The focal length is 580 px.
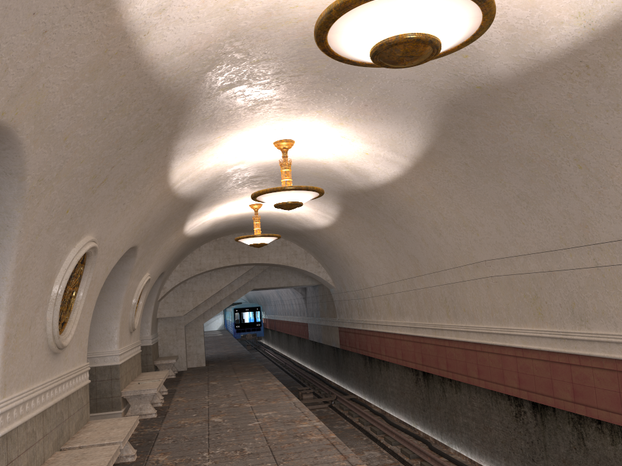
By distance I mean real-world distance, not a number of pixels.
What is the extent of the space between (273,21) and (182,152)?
2683 mm

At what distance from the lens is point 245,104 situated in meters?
6.20

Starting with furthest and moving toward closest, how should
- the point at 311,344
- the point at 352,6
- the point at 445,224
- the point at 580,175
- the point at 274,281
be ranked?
the point at 311,344 > the point at 274,281 > the point at 445,224 > the point at 580,175 > the point at 352,6

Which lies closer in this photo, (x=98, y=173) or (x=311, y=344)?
(x=98, y=173)

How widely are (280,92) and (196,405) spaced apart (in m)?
7.19

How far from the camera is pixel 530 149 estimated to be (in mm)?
5829

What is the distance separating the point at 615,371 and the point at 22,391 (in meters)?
5.59

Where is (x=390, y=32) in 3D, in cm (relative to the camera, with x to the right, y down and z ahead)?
(42, -106, 307)

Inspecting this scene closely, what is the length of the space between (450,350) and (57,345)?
6.47m

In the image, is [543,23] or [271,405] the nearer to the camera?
[543,23]

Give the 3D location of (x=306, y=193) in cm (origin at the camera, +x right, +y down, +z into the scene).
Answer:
(-6, -53, 772)

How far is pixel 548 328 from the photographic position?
6.99 m

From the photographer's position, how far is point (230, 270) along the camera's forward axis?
18087 millimetres

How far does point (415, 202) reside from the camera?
893cm

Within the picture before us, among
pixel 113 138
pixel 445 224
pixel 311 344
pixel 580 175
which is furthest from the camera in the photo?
pixel 311 344

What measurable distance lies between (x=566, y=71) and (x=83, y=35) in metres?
3.58

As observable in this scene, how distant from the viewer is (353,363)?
56.4ft

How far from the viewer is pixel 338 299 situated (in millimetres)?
17816

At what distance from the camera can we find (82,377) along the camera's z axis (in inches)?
282

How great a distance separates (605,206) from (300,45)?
321 centimetres

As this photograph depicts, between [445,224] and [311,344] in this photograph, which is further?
[311,344]

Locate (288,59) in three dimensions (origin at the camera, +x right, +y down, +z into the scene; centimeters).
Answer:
(-20, -158, 531)

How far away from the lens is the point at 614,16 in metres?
3.91
